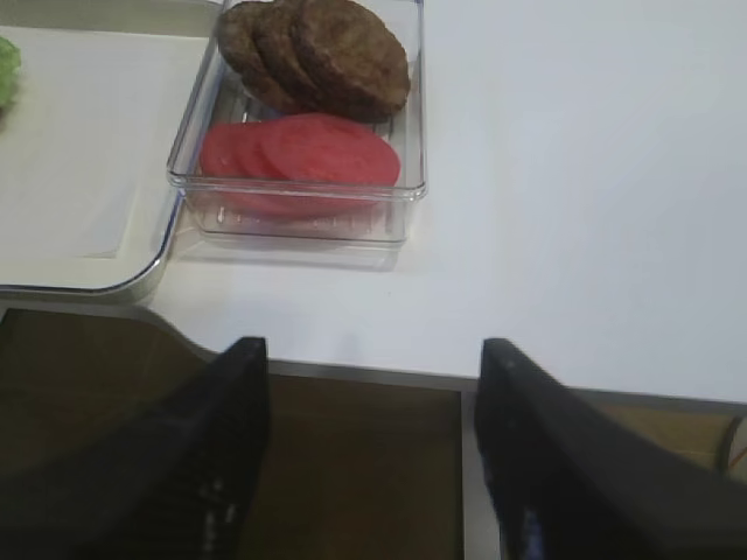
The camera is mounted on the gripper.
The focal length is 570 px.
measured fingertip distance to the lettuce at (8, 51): 36.6 cm
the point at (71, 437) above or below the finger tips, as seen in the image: below
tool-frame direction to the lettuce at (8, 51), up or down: up
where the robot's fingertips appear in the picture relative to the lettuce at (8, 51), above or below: below
